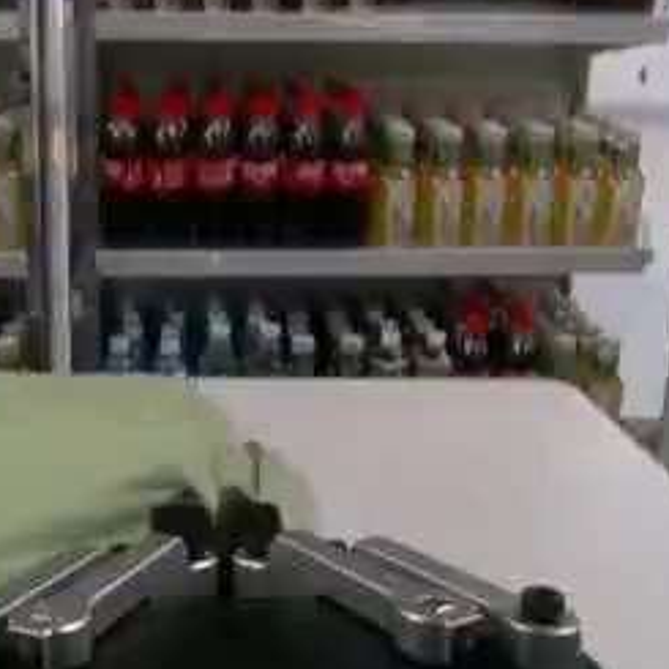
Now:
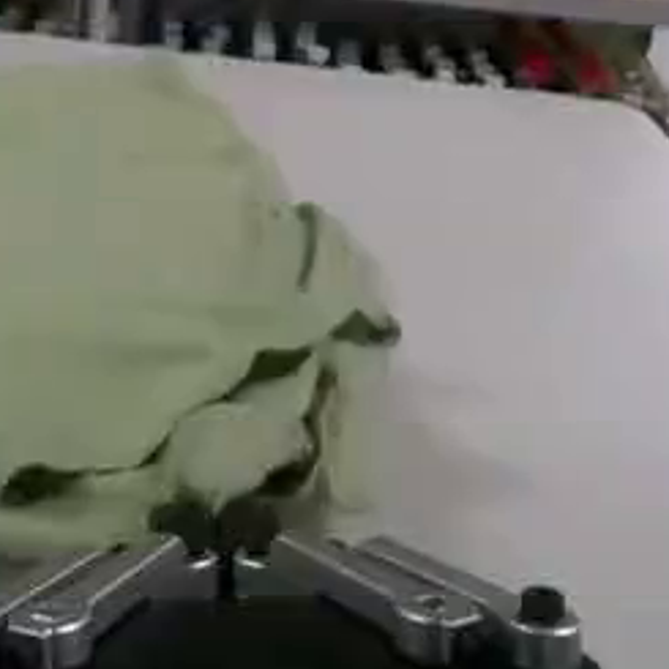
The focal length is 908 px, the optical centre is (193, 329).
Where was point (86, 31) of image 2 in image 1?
[50, 328]
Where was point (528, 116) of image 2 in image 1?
[474, 404]
